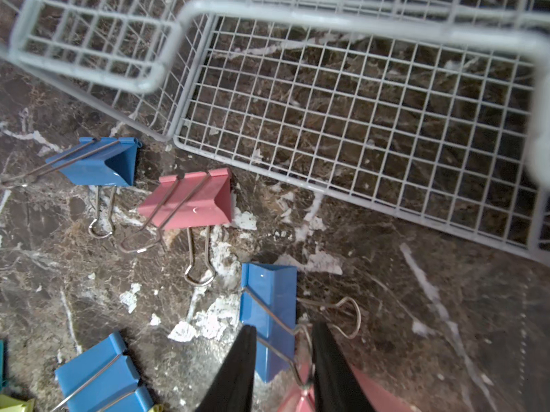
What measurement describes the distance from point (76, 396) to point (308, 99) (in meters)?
0.220

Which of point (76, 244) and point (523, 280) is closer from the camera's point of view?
point (523, 280)

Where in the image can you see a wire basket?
[345,124]

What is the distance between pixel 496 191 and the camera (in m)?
0.121

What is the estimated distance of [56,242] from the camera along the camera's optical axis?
18.3 centimetres

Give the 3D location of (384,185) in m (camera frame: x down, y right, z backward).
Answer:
(-0.011, 0.065, -0.135)

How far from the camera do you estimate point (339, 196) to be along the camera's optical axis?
13.6cm

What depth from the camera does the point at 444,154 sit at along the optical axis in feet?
0.422

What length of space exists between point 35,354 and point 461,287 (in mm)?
290

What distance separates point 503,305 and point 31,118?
362 mm

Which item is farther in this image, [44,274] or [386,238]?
[44,274]

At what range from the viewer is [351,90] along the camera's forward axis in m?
0.145

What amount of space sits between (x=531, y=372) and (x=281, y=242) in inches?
5.45

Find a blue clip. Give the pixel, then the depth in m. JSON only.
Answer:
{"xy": [266, 303], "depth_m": 0.121}

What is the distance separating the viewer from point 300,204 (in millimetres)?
145

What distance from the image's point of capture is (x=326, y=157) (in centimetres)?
14.4

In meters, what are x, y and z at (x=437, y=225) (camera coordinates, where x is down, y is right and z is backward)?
(0.010, 0.088, -0.123)

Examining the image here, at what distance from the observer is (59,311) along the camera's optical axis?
0.175 m
